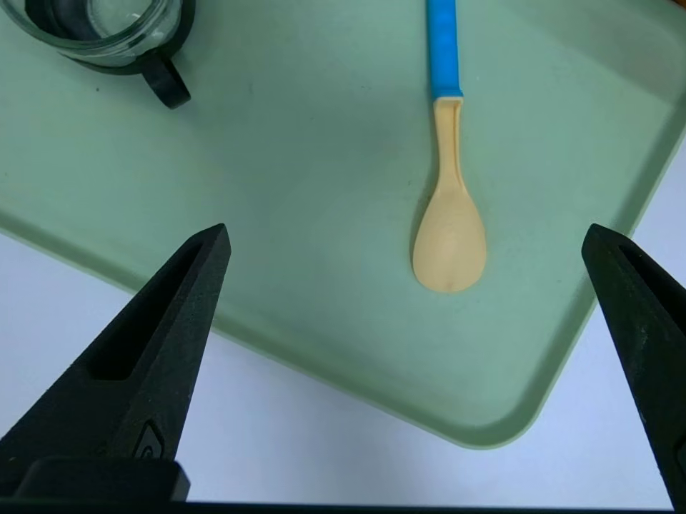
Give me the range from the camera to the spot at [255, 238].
255 mm

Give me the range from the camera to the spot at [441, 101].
239 mm

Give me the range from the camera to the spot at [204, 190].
252 mm

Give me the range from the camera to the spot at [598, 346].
264 mm

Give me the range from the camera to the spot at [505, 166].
254 mm

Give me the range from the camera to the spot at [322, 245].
255 mm

